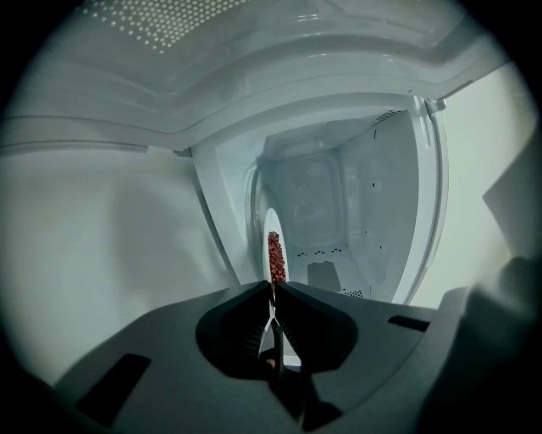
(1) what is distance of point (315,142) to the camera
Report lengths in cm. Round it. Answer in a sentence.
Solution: It's 24cm away.
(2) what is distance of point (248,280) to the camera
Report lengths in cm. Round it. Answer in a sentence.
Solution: It's 16cm away.
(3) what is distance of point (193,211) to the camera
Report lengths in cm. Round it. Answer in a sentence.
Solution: It's 13cm away.
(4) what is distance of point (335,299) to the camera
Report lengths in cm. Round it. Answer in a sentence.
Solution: It's 6cm away.
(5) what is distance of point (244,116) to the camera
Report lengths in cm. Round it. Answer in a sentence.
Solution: It's 7cm away.
